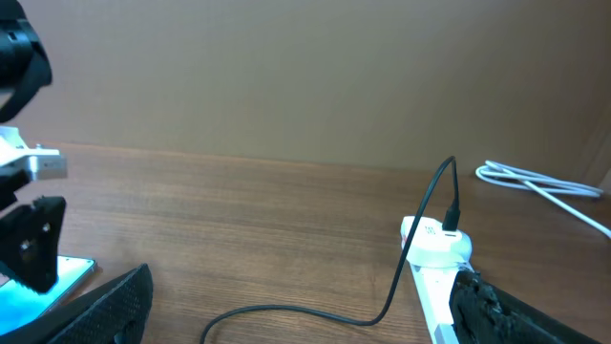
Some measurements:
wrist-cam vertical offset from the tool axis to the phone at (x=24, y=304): Down: 16.2 cm
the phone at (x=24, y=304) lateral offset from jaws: Left: 26.2 cm
